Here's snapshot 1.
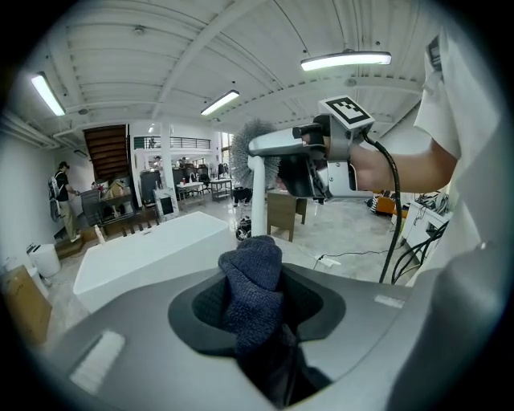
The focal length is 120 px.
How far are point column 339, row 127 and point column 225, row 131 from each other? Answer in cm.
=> around 495.1 centimeters
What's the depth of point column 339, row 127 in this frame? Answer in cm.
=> around 11.5 centimeters
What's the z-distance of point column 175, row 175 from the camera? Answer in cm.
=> around 323.6 centimeters
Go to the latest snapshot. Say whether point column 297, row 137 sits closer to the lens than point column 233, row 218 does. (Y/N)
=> Y
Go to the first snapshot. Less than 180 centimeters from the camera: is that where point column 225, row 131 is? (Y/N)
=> N
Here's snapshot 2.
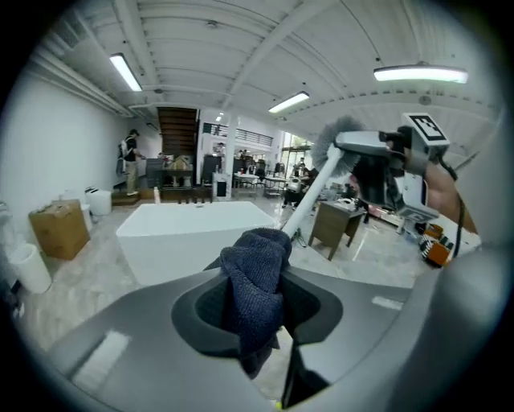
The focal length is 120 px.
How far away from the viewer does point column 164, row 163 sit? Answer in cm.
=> around 271.3 centimeters
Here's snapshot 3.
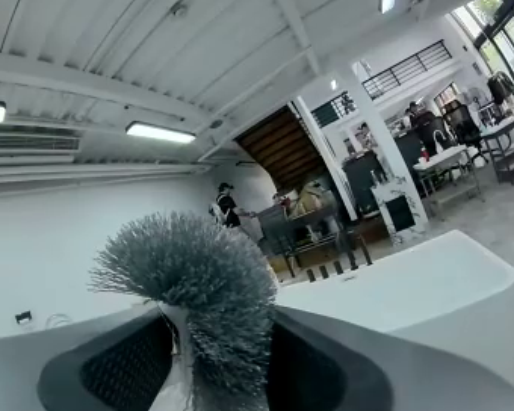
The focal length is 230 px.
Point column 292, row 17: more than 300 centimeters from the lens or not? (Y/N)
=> N
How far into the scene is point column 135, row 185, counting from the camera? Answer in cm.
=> around 333.1 centimeters
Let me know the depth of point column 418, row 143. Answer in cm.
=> around 316.9 centimeters
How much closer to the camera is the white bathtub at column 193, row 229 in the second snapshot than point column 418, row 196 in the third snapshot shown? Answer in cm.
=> 192.2 centimeters
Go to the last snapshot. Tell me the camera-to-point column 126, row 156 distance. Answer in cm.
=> around 306.9 centimeters
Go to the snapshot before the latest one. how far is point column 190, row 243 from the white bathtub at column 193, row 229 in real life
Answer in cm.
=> around 12.7 centimeters
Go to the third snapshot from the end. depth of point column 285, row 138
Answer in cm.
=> around 14.2 centimeters
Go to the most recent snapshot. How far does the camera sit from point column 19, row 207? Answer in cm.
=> around 173.0 centimeters
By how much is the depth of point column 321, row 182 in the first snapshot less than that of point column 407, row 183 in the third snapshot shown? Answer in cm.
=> 262.1 centimeters
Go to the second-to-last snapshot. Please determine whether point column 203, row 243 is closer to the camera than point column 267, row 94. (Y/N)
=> Y
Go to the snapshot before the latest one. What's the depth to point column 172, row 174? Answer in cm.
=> around 271.3 centimeters
